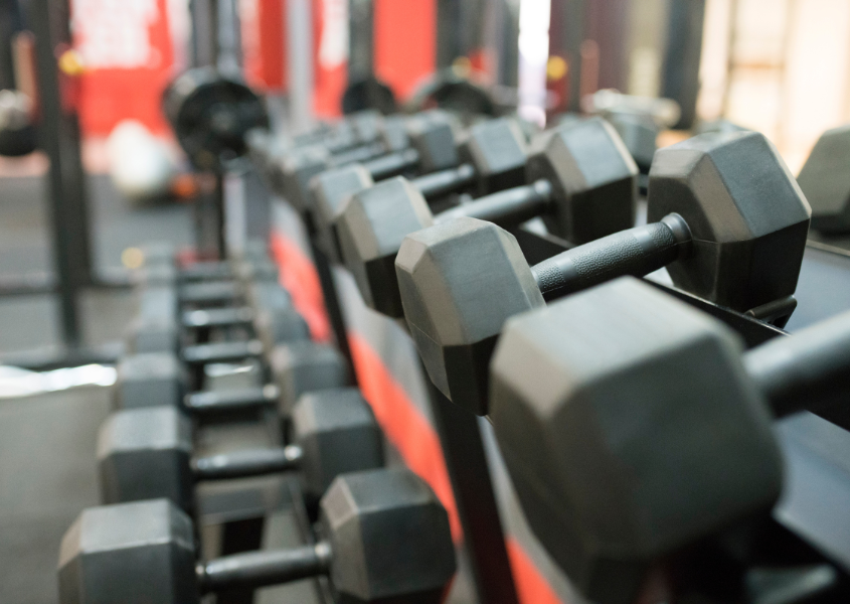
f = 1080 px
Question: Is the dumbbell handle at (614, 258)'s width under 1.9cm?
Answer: No

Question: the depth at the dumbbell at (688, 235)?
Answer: 82.5cm

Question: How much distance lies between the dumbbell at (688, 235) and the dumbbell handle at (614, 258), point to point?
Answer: 6.7cm

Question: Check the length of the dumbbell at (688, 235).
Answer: 30.0cm

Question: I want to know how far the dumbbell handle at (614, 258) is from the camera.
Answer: 80.3cm

